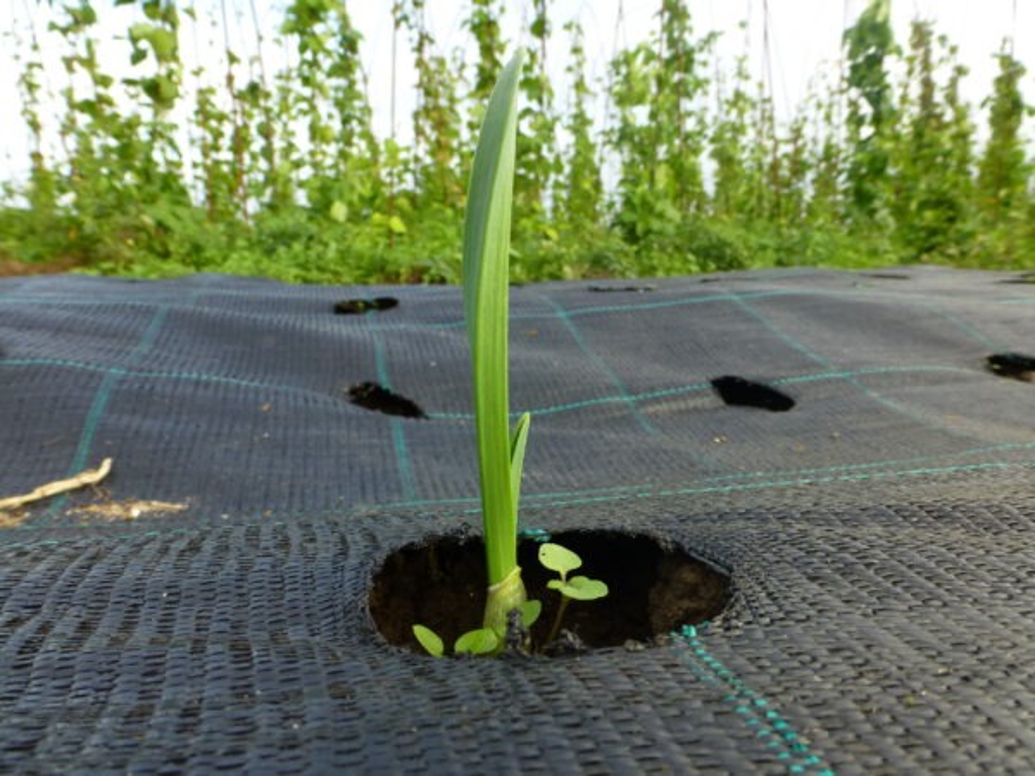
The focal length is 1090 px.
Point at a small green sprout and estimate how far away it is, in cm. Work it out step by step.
Pixel: (495, 394)
Endpoints: (506, 68), (511, 642)
Size in pixels = sqrt((511 - 506)**2 + (642 - 68)**2) = 574 px
Real size ~ 11.0 cm
Depth = focal length * real size / size in pixels = 1090 * 11.0 / 574 = 20.9 cm
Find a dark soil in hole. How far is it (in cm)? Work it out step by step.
Pixel: (604, 621)
Endpoints: (373, 590), (728, 587)
Size in pixels = sqrt((728 - 373)**2 + (590 - 587)**2) = 355 px
Real size ~ 9.0 cm
Depth = focal length * real size / size in pixels = 1090 * 9.0 / 355 = 27.6 cm
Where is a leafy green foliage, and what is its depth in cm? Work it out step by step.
Pixel: (564, 583)
Endpoints: (559, 545), (559, 632)
Size in pixels = 632 - 545 = 87 px
Real size ~ 1.9 cm
Depth = focal length * real size / size in pixels = 1090 * 1.9 / 87 = 23.8 cm
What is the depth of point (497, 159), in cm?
18.8
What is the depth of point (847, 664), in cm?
21.5
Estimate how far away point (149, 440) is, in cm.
39.4
